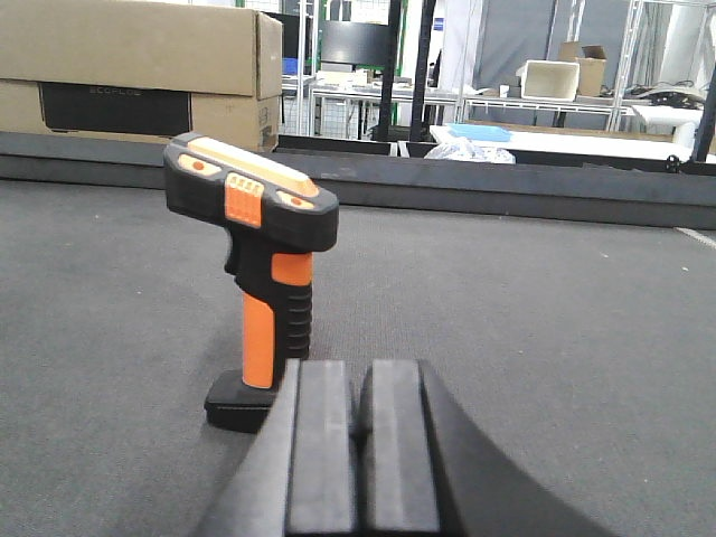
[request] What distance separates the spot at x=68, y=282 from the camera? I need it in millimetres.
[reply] Close to 577 mm.
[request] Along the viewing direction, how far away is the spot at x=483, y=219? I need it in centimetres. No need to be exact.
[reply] 90 cm.
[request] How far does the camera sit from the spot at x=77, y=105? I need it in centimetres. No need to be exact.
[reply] Depth: 94 cm.
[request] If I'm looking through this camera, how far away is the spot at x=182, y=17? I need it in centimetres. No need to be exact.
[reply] Around 89 cm.
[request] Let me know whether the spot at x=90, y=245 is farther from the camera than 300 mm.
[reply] yep
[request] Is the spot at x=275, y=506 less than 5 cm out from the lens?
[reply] nope
